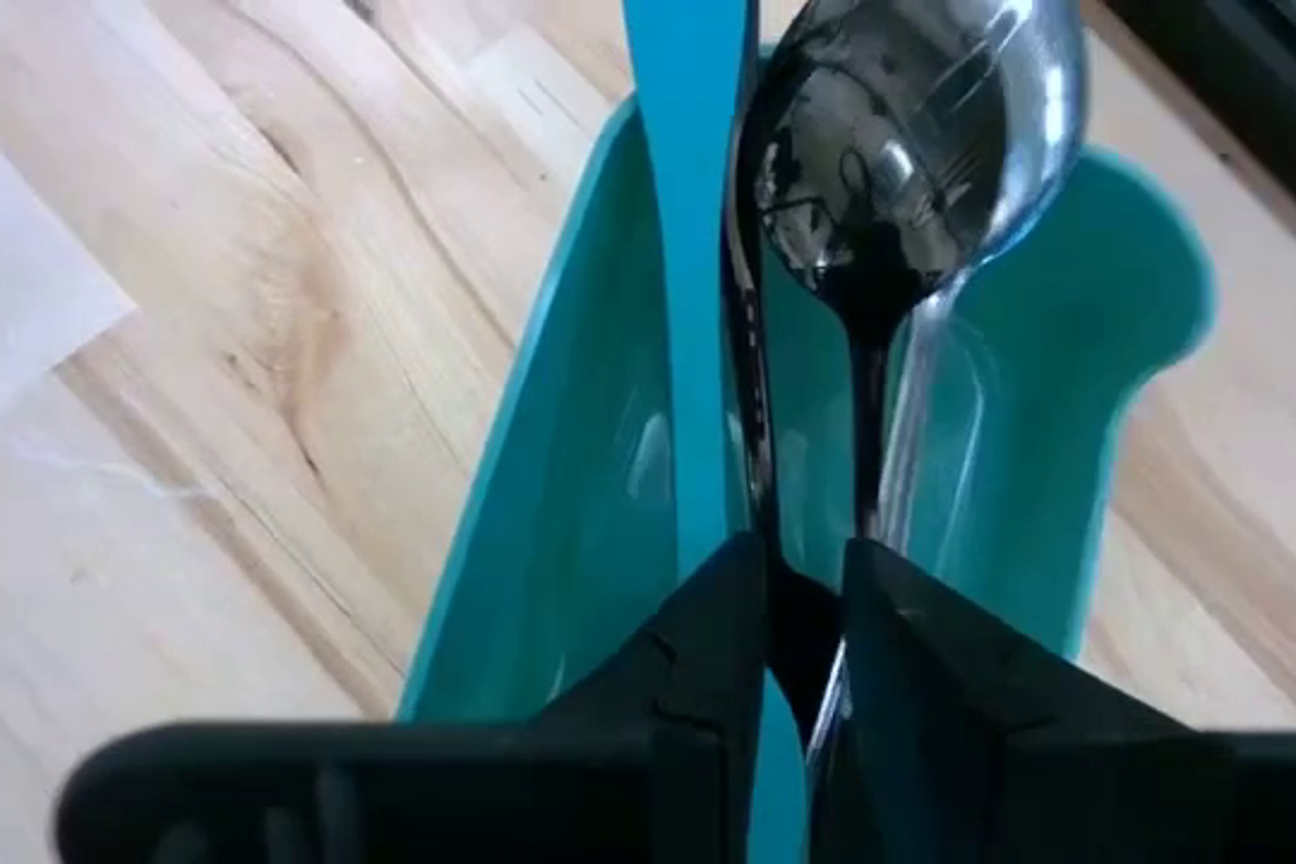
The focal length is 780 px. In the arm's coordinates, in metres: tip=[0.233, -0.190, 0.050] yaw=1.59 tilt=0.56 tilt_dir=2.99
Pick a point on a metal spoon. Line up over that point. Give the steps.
Metal spoon: pixel (915, 147)
Spot straight below the gripper: (753, 575)
Offset right in the picture: about 0.016 m
Offset up in the picture: about 0.062 m
Picture right, in the arm's axes = (cos(yaw), sin(yaw)) = (cos(1.59), sin(1.59)) = (-0.019, 1.000)
Picture up, in the arm's axes = (-sin(yaw), cos(yaw)) = (-1.000, -0.019)
Move = offset right * picture right + offset up * picture up = 0.016 * (-0.019, 1.000) + 0.062 * (-1.000, -0.019) = (-0.062, 0.015) m
Goal = tip + move = (0.233, -0.190) + (-0.062, 0.015) = (0.171, -0.175) m
Length of the move = sqrt((-0.062)^2 + 0.015^2) = 0.064 m
Lined up before moving (within 0.02 m)? 0.064 >= 0.02, so no
